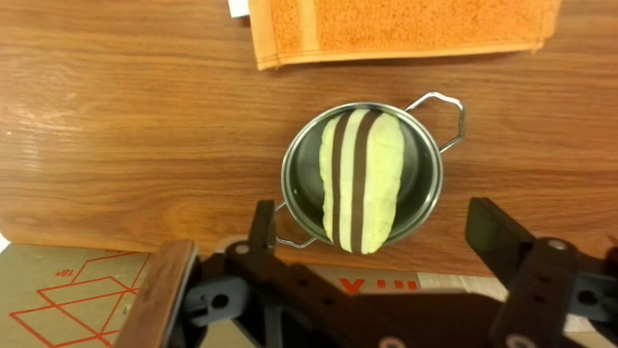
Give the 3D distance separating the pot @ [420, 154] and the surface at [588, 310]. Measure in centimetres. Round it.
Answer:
~13 centimetres
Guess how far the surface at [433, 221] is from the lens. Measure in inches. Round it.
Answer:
The surface at [433, 221] sits about 10 inches away.
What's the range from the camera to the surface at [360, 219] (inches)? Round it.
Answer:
Depth: 8 inches.
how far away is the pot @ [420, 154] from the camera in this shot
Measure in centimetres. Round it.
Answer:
Roughly 23 centimetres from the viewpoint.
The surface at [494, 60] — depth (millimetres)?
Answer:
Depth: 220 millimetres.
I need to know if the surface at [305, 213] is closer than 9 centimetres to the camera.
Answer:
no
